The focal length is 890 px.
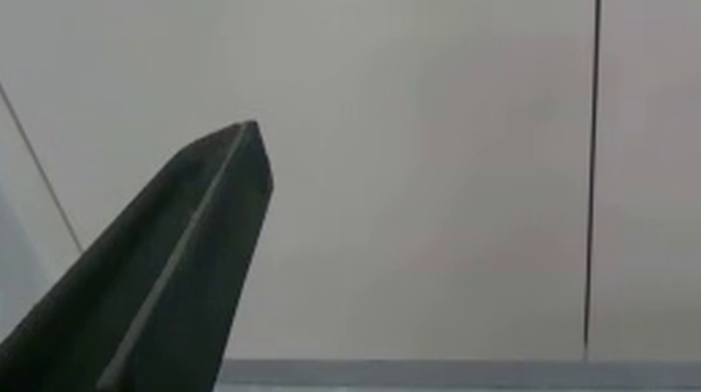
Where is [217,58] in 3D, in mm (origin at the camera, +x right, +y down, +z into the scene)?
(-83, -91, 609)

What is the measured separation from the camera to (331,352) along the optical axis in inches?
32.40

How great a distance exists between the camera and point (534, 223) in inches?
26.15

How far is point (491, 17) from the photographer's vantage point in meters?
0.545

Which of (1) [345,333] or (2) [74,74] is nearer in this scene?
(2) [74,74]

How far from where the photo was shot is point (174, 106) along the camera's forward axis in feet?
2.120

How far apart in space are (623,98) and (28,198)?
46.4 cm

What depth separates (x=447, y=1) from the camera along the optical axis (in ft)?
1.777

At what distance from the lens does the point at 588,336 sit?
755 mm

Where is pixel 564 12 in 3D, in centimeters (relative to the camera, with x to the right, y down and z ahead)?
(13.2, -11.4, 53.1)

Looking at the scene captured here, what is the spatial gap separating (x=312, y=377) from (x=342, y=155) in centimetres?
40.0

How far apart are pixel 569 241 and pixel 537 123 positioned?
123 mm

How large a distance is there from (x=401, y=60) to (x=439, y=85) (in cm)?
3.0

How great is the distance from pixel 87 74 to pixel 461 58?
255 mm

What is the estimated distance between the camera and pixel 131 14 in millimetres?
598

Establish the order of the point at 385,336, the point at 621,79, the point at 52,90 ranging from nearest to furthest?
the point at 621,79 < the point at 52,90 < the point at 385,336

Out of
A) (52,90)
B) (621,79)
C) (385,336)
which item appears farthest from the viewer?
(385,336)

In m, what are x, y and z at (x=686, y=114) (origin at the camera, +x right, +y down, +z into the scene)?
(0.226, -0.055, 0.567)

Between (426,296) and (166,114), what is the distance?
0.835 ft

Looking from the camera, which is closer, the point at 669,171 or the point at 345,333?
the point at 669,171

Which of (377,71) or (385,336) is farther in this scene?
(385,336)

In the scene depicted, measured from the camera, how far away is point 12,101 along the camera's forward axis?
0.671 metres

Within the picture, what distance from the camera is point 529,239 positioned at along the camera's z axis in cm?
68.0
